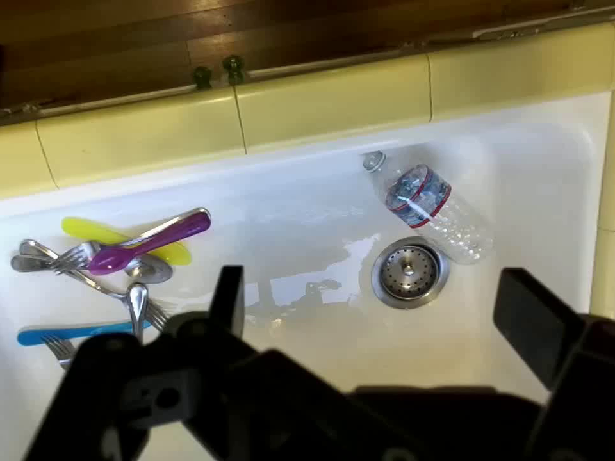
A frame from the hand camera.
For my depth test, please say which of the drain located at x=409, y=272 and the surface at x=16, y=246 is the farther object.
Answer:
The drain located at x=409, y=272.
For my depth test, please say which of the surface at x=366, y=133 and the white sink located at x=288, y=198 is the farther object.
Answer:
The white sink located at x=288, y=198.
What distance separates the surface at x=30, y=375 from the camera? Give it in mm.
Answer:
616 mm.
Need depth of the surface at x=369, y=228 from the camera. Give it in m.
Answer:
0.622 m.
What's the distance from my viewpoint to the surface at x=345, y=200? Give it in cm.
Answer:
60.0 cm.
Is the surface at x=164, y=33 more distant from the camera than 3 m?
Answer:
No.
